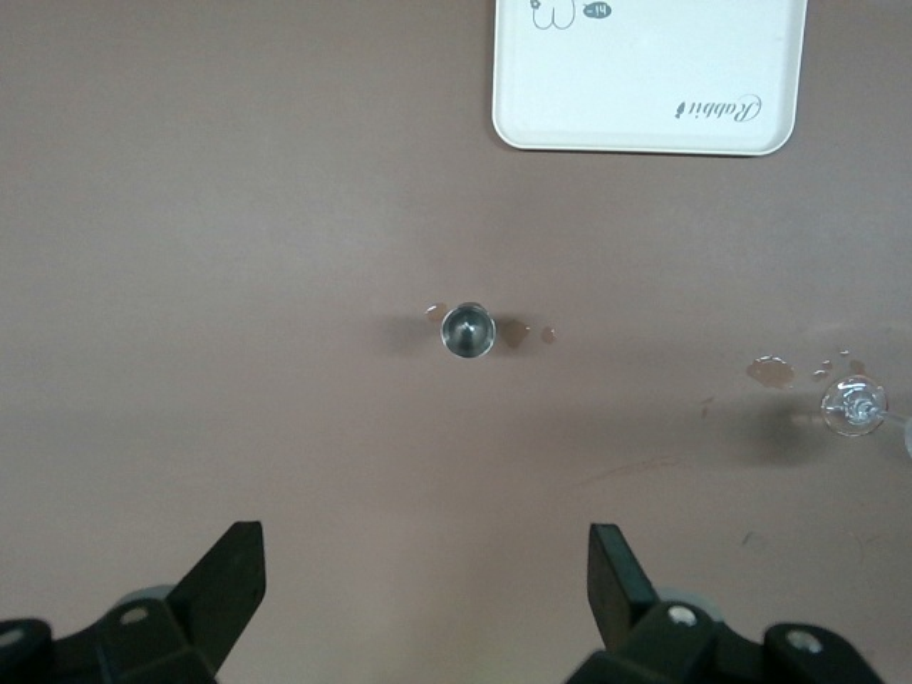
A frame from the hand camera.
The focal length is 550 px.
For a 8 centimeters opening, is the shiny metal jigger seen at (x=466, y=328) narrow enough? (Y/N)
Y
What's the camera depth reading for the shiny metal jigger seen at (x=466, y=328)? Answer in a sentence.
I'd say 57 centimeters.
